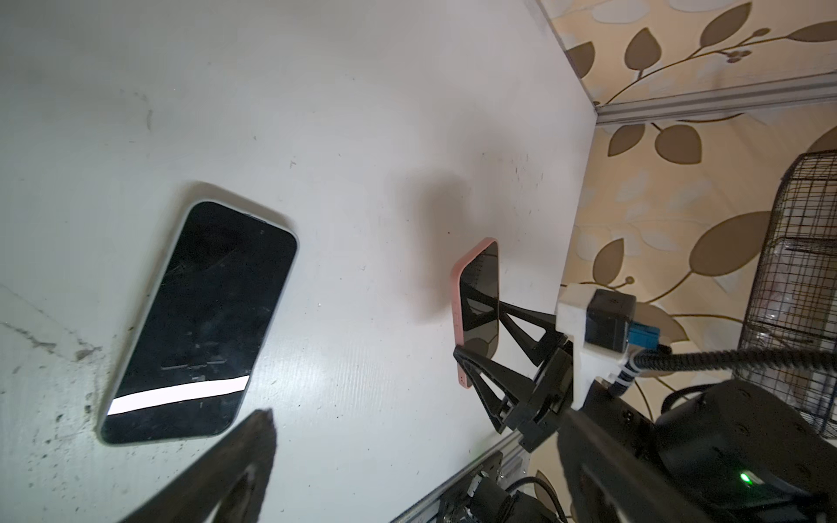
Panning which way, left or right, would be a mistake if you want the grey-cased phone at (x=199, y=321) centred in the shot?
Right.

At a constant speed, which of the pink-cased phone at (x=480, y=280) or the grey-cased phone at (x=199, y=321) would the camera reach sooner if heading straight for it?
The grey-cased phone.

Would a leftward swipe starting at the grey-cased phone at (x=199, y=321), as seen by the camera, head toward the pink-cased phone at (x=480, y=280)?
No.

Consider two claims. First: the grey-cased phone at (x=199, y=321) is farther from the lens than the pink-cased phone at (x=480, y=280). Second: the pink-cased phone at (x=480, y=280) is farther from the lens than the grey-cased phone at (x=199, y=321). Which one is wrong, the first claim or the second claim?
The first claim.

